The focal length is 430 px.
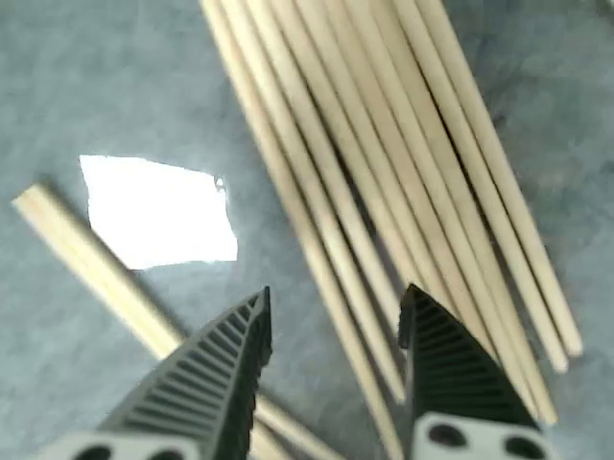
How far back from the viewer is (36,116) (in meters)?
0.126

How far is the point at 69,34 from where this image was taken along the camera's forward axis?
0.118 m

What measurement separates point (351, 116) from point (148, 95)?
59 mm

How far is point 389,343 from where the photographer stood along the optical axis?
0.534ft

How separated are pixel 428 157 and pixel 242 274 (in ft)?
0.237

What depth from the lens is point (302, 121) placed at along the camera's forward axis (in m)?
0.126

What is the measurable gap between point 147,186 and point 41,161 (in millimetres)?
31

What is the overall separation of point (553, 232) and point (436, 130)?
0.056 metres

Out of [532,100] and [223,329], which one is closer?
[223,329]

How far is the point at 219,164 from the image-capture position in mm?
133

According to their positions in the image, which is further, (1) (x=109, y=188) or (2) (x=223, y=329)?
(1) (x=109, y=188)

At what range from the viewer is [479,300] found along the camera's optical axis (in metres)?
0.153

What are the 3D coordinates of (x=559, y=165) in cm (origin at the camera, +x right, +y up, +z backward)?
(8.0, 2.1, -13.7)

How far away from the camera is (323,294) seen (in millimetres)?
151

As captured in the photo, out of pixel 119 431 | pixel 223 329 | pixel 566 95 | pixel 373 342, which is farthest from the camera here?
pixel 373 342

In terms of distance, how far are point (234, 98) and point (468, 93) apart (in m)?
0.067

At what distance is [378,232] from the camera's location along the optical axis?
0.143 m

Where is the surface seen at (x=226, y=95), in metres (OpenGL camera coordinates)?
(-0.023, 0.039, -0.125)

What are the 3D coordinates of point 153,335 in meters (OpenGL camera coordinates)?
(-0.054, -0.037, -0.154)

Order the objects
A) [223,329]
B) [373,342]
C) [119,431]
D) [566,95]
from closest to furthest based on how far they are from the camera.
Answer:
[119,431] < [223,329] < [566,95] < [373,342]

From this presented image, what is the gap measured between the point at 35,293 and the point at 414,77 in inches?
5.62

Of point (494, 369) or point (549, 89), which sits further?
point (549, 89)

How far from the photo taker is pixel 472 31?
12.1 centimetres
